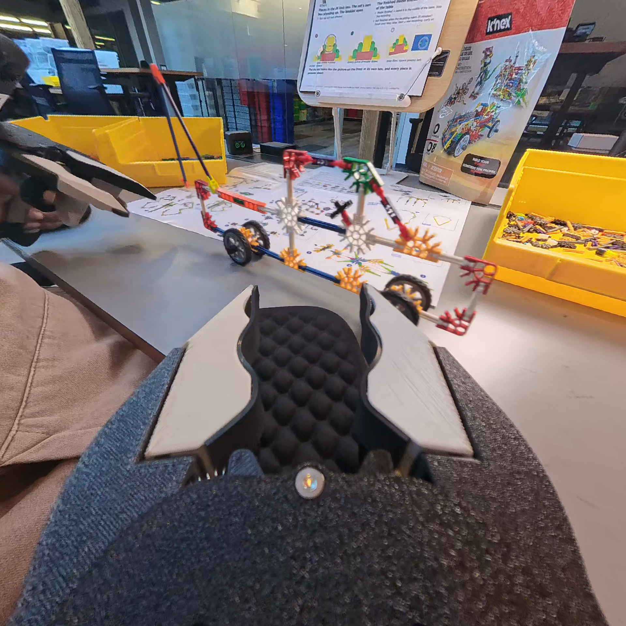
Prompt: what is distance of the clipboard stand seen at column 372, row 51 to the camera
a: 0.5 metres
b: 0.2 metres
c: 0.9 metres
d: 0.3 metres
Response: a

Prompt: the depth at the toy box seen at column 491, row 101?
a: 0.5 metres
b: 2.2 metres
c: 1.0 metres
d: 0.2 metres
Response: a

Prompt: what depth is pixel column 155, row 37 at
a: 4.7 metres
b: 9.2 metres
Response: a

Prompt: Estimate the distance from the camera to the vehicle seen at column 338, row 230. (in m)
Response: 0.2 metres

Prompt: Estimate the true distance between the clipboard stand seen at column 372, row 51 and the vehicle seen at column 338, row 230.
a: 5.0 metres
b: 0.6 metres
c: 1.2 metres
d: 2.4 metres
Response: b

